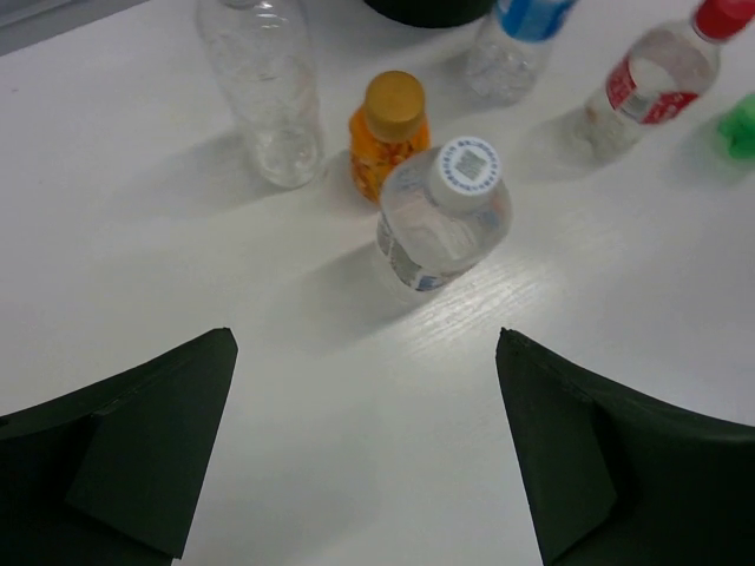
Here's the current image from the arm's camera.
State the position of the bottle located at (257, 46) relative to the fingertips of the gripper as x, y, z values in centimetres, with the camera axes being x right, y down, z forward.
(-6.0, -14.7, 9.9)
